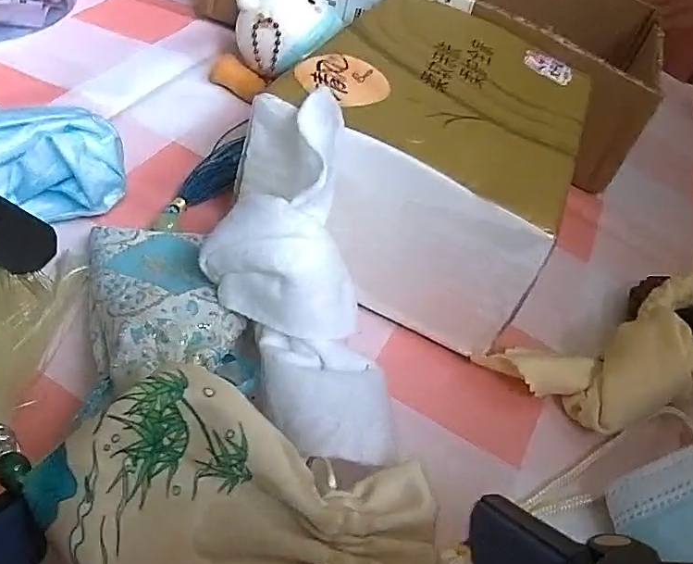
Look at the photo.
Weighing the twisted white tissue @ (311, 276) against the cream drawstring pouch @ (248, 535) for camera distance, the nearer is the cream drawstring pouch.
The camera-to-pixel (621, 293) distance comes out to 276 mm.
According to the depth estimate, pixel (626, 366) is 208 mm from the camera.
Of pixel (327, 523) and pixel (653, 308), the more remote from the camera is pixel (653, 308).
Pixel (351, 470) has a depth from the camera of 157 mm.
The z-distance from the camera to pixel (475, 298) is 208 mm.
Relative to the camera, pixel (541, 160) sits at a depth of 210 mm.
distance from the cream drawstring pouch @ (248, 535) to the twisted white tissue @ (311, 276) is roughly 79 mm
